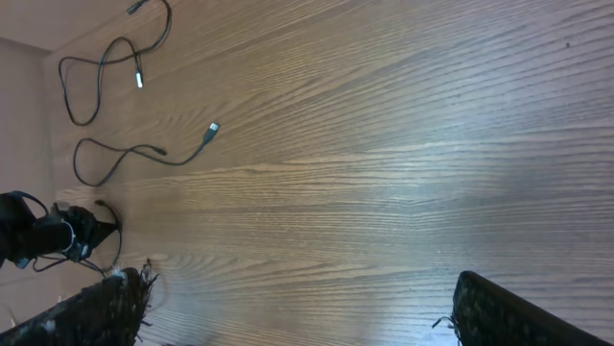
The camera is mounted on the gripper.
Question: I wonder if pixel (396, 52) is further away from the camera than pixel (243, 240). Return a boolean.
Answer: false

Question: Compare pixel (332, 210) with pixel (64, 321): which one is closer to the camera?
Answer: pixel (64, 321)

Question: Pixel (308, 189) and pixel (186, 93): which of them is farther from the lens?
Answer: pixel (186, 93)

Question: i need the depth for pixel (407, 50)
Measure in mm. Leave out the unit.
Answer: 410

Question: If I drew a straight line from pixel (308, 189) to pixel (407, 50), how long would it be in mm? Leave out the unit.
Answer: 242

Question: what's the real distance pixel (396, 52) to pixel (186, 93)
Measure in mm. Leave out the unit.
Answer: 401

